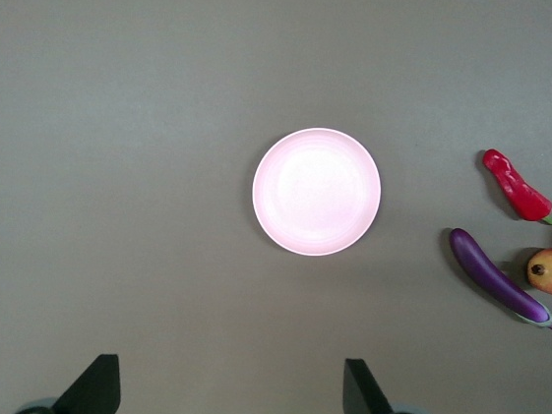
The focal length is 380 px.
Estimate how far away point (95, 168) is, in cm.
62.3
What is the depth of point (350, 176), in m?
0.60
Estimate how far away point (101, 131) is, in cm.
61.1
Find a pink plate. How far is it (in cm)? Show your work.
Position in the image: (317, 178)
Opposite edges: (253, 191), (380, 191)
Apparent size = 380 - 253 = 127 px
True size ≈ 19.7 cm
Depth = focal length * true size / apparent size = 380 * 19.7 / 127 = 58.9 cm
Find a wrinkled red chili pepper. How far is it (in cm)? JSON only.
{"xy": [526, 202], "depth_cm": 58.6}
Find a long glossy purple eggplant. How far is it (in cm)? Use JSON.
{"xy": [470, 256], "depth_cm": 59.7}
